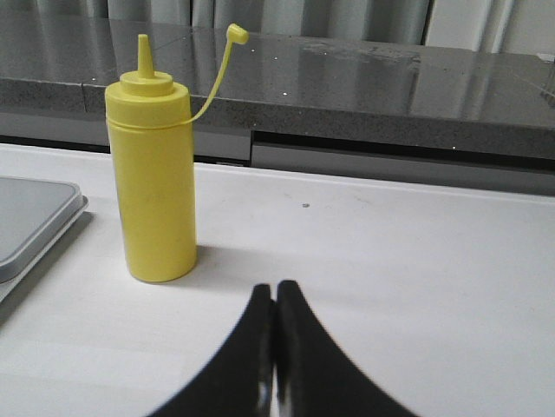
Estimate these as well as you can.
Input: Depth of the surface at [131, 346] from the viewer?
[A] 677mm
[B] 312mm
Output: B
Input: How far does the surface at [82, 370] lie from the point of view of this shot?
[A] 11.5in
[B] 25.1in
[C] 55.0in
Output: A
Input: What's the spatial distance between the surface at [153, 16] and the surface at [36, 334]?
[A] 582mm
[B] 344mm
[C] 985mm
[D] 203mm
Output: C
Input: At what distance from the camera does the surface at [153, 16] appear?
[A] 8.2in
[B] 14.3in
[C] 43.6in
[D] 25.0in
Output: C
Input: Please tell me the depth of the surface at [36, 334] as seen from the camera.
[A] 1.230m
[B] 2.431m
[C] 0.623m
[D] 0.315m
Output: D
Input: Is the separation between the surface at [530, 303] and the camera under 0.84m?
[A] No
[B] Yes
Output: B
